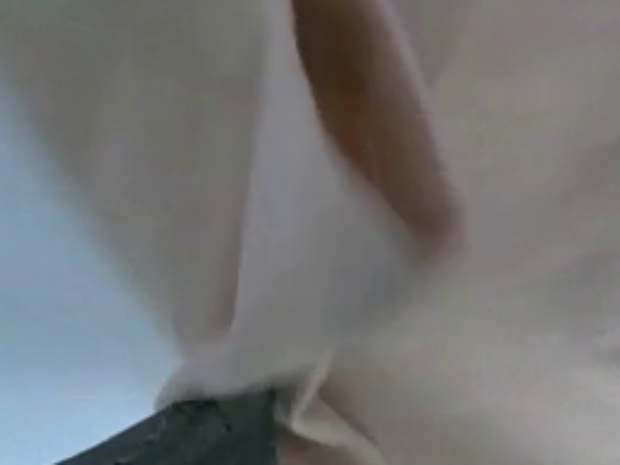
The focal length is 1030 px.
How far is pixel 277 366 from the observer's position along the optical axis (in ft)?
0.53

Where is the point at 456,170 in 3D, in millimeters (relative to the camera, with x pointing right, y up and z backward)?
(21, 9, -150)

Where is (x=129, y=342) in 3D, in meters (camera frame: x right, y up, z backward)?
(-0.026, -0.017, -0.168)

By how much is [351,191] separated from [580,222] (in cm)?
3.4

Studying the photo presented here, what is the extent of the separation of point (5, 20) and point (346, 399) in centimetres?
7.2

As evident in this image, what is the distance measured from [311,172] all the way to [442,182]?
19mm

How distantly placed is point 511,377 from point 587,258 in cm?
2.3

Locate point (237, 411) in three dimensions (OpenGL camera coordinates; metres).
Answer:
(-0.009, -0.024, -0.141)

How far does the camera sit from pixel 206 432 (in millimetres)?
129

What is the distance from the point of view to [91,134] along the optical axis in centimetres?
15.7

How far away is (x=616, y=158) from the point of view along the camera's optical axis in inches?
5.73

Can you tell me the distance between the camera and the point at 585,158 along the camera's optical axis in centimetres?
14.6

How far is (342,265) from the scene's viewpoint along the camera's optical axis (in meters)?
0.16

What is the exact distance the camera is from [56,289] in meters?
0.17

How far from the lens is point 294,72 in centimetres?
14.7

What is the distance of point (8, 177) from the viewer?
162 mm
